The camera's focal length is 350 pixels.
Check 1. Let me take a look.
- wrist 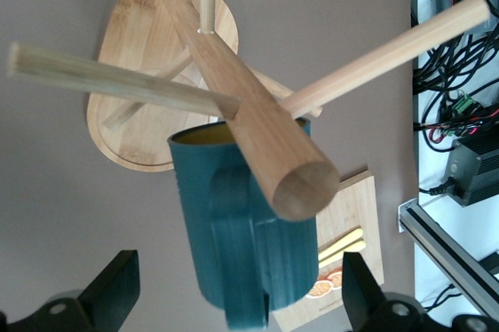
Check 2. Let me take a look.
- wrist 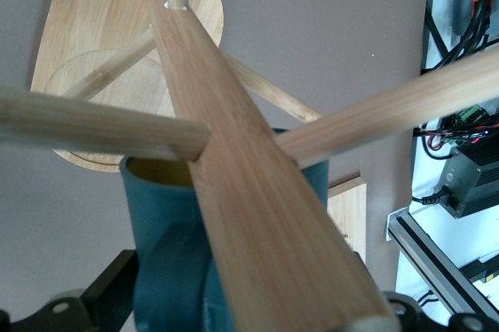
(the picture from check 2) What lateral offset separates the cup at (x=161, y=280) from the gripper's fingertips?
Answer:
17 millimeters left.
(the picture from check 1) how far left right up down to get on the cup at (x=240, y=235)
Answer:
1 millimeter right and 24 millimeters up.
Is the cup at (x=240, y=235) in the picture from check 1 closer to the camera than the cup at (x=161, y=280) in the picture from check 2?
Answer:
No.
